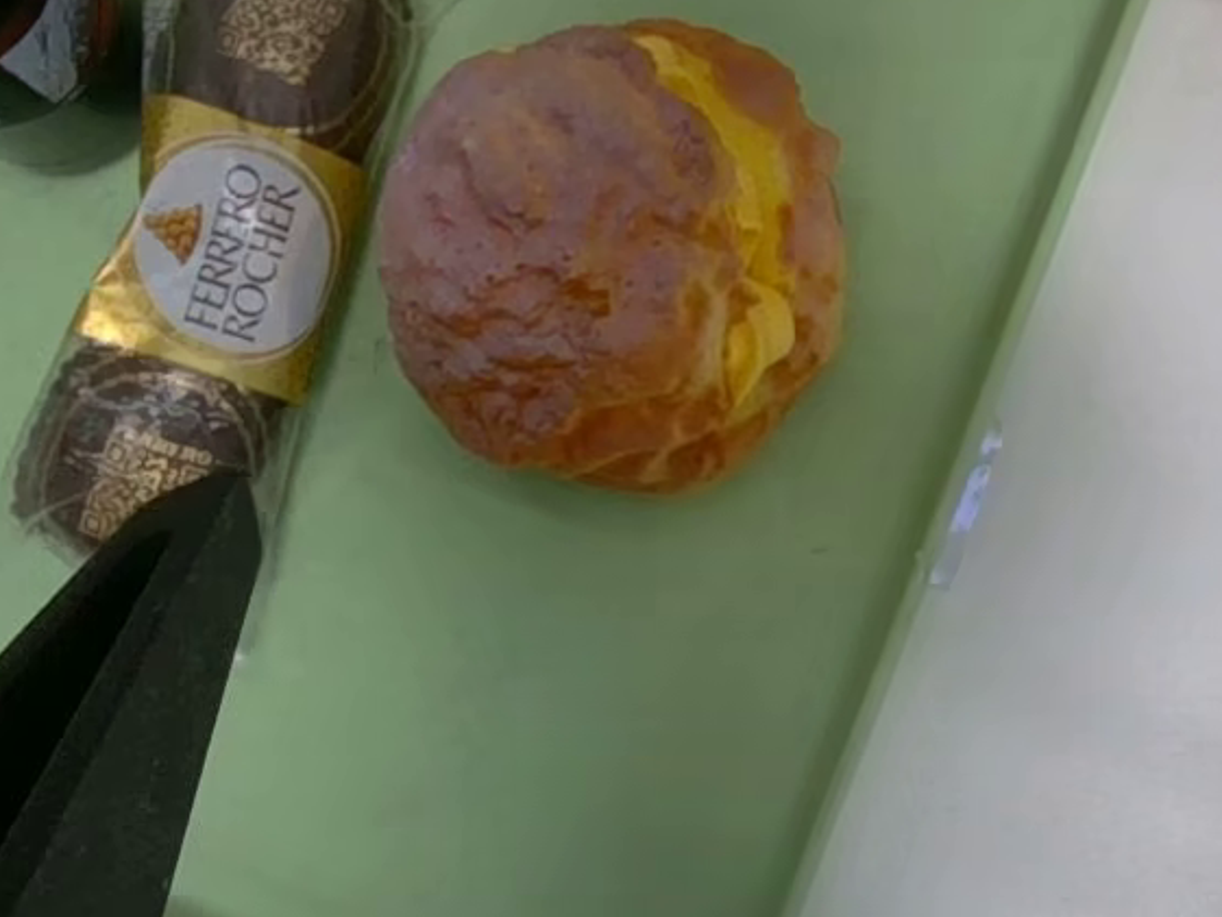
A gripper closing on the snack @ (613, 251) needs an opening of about 7.2 cm.
